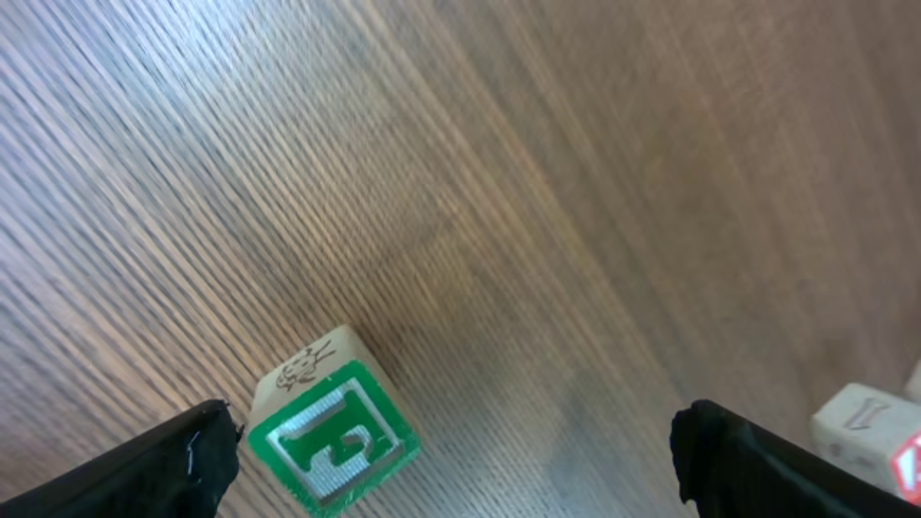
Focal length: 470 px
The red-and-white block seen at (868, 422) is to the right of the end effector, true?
Yes
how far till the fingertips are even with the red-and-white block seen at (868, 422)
67mm
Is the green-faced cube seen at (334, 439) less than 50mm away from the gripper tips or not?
Yes
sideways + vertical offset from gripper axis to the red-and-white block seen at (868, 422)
163mm right, 67mm down
